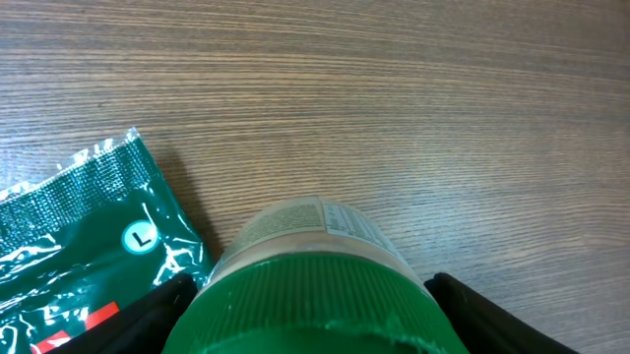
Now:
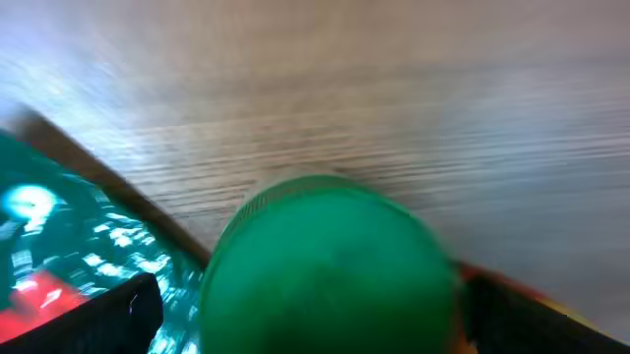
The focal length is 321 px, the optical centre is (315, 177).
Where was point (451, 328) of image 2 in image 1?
out of view
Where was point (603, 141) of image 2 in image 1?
[476, 261]
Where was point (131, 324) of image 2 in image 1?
on the gripper
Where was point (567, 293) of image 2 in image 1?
out of view
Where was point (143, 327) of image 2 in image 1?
on the gripper
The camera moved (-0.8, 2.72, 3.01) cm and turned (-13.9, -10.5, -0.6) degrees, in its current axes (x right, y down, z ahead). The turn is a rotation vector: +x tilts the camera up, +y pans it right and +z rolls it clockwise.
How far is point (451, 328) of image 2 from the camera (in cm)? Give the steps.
Same point in image 1: out of view, so can't triangulate
Depth ≈ 7.8 cm
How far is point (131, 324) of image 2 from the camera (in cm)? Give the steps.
Same point in image 1: it moves with the camera, so can't triangulate
Depth ≈ 8.1 cm
